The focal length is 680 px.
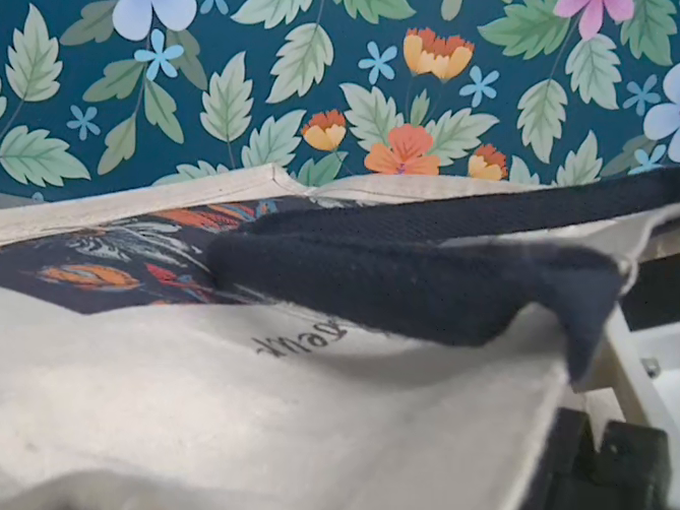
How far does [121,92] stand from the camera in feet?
1.849

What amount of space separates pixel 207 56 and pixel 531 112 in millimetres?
290

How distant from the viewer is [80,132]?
569 mm

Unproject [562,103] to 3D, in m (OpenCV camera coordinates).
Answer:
(0.192, -0.124, 0.643)

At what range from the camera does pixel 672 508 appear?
0.187 meters

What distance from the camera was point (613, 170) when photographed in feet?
2.219

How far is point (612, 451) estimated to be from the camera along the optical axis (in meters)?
0.176

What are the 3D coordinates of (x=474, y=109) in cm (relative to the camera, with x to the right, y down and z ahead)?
(11.3, -11.9, 62.9)

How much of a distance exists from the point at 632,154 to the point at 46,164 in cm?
53.4

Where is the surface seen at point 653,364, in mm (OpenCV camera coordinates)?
(96, 33, 227)

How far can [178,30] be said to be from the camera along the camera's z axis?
1.819ft

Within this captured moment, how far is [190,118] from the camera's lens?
1.911ft

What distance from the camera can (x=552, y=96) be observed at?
63.7 centimetres

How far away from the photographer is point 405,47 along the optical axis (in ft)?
1.956
